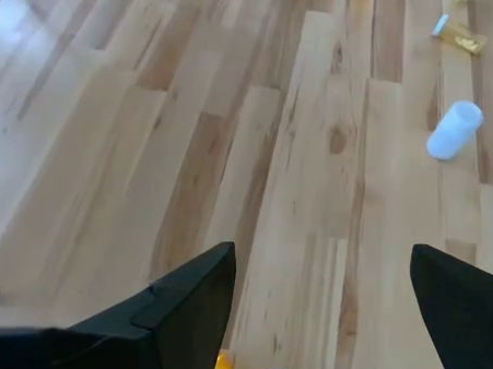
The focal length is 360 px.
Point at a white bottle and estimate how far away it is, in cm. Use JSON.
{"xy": [462, 120], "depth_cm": 33.3}
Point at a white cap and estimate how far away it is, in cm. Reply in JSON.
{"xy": [443, 23], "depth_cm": 45.7}
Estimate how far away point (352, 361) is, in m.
0.297
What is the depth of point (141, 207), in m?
0.340
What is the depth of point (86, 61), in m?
0.409
